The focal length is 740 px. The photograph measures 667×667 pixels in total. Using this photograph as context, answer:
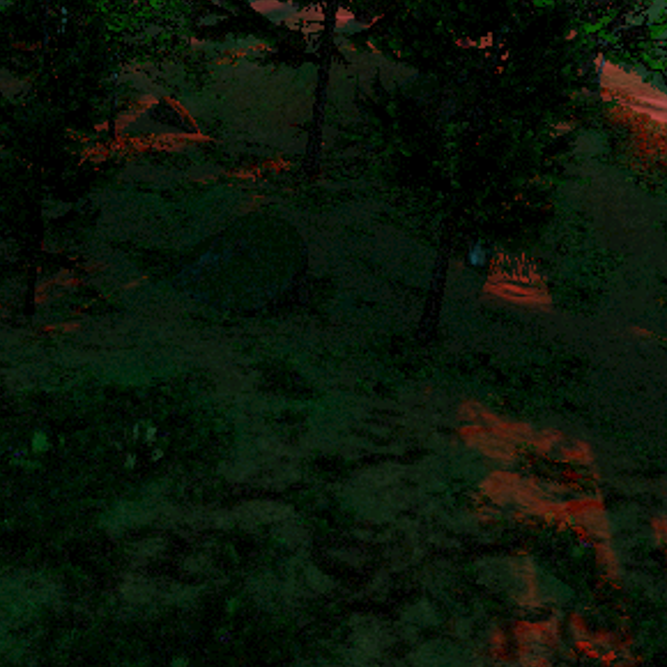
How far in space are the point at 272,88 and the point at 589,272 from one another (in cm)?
1813

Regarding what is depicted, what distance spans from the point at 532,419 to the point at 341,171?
1603 centimetres

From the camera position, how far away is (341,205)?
70.6 feet

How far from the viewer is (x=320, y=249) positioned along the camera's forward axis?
61.4 ft

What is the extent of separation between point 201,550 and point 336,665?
2.05m

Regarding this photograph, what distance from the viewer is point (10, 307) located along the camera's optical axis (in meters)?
13.1

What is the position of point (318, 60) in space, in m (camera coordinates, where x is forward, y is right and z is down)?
(25.09, -0.46, -9.49)

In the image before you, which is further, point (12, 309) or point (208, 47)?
point (208, 47)

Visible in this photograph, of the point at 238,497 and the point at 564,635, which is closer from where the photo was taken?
the point at 564,635

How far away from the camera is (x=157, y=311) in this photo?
14.0m

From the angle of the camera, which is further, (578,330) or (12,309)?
(578,330)

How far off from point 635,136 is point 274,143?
14295mm

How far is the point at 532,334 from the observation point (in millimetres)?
16384

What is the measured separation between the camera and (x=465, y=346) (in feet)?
49.4

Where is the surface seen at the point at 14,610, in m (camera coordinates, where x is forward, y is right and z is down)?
(7.39, -2.99, 2.61)

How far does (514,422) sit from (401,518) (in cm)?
376

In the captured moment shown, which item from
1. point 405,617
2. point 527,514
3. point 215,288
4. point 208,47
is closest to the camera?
point 405,617

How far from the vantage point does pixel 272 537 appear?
29.2ft

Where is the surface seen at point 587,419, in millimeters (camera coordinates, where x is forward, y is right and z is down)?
(13015, 4583, 1525)

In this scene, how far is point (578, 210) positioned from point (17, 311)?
1661 centimetres

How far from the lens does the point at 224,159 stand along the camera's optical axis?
2522 cm

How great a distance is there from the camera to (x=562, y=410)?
1307 centimetres

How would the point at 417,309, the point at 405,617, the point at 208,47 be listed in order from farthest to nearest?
the point at 208,47, the point at 417,309, the point at 405,617
